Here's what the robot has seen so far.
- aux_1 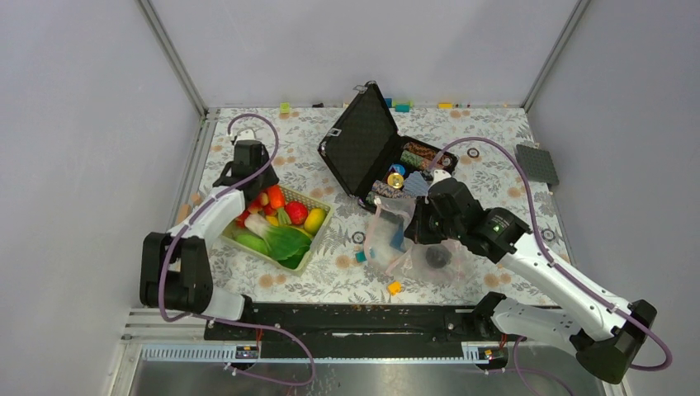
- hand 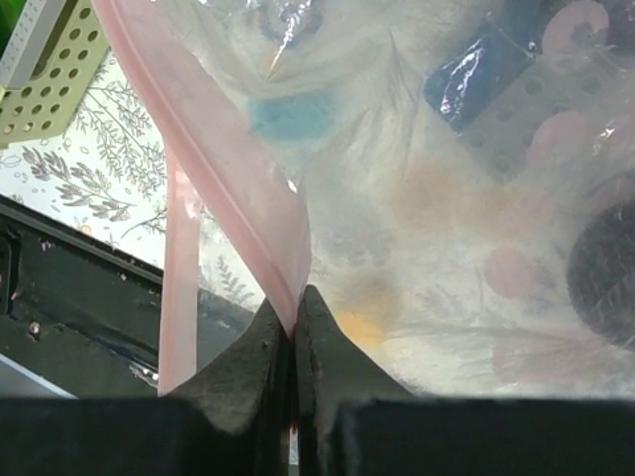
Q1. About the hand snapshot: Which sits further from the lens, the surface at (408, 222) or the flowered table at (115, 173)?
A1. flowered table at (115, 173)

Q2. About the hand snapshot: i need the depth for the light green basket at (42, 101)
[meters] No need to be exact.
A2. 0.36

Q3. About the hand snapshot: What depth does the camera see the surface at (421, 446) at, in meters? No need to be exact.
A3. 0.03

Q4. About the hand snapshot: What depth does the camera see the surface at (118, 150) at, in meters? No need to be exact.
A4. 0.39

